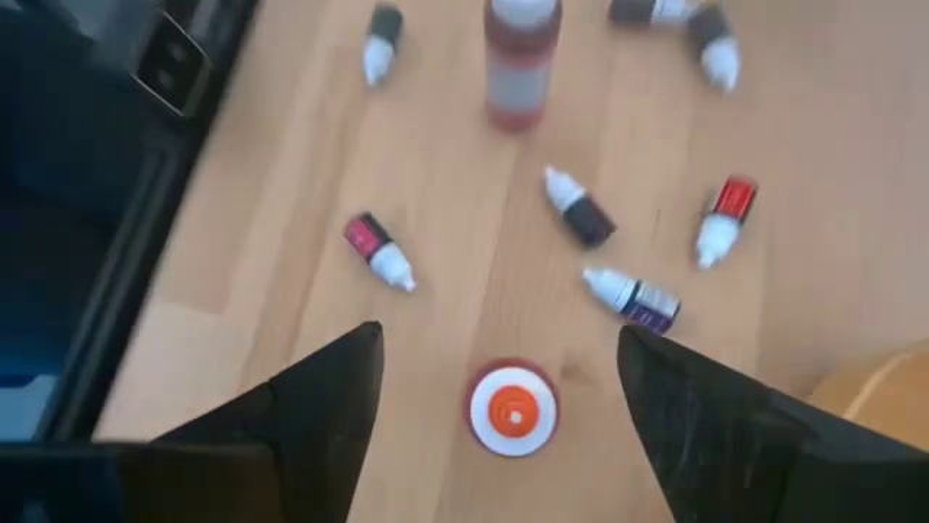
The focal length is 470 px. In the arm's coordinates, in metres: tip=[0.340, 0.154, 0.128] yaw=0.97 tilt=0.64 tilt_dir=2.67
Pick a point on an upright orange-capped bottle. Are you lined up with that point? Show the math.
Upright orange-capped bottle: at (511, 411)
Where the gripper would land if lowered vertically: (509, 368)
Error right in the picture ≈ 0.001 m
Error up in the picture ≈ -0.021 m
Picture right, in the arm's axes = (cos(yaw), sin(yaw)) = (cos(0.97), sin(0.97)) = (0.565, 0.825)
Picture up, in the arm's axes = (-sin(yaw), cos(yaw)) = (-0.825, 0.565)
Move = error right · picture right + error up · picture up = 0.001 · (0.565, 0.825) + (-0.021) · (-0.825, 0.565) = (0.018, -0.011) m
New position = tip + move = (0.340, 0.154) + (0.018, -0.011) = (0.358, 0.143) m
Length of the move = √(0.018² + (-0.011)²) = 0.021 m
Lined up (within 0.02 m)? 0.021 ≥ 0.02, so no
